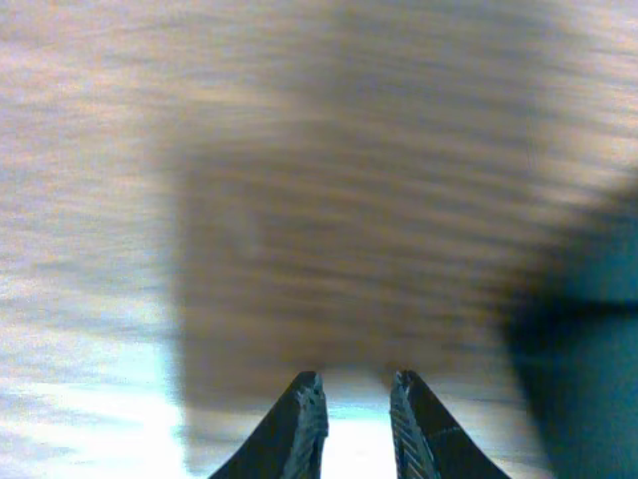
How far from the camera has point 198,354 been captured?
10.1 cm

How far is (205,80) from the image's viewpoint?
3.77 inches

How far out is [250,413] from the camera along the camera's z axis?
10.2 centimetres

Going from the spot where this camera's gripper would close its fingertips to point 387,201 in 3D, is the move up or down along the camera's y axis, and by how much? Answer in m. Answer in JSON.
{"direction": "up", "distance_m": 0.043}

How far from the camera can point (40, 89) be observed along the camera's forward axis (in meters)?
0.097

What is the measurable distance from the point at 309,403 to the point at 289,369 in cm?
1.8

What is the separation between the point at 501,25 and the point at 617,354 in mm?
85

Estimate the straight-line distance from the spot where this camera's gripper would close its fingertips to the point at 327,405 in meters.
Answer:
0.010

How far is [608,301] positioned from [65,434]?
0.132 m

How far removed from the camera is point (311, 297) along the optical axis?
0.099 m

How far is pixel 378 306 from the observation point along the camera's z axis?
99 millimetres

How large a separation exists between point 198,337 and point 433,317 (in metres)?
0.054

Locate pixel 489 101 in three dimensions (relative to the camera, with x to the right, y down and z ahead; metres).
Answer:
(0.039, -0.031, 0.095)

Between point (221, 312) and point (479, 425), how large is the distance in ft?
0.220

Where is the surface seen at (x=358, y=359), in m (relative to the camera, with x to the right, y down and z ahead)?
(0.009, 0.028, 0.100)

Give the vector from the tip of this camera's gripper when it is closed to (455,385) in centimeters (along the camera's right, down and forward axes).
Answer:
(2.4, 0.1, 0.6)

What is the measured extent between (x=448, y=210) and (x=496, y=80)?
32 millimetres

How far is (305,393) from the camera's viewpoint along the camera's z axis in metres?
0.083

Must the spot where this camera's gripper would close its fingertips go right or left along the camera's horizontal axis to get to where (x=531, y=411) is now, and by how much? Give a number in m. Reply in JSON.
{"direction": "right", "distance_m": 0.045}

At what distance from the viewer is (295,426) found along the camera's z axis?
0.070 meters

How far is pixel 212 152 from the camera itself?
0.318ft

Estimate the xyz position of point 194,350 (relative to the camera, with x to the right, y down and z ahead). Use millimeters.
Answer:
(-28, 25, 101)
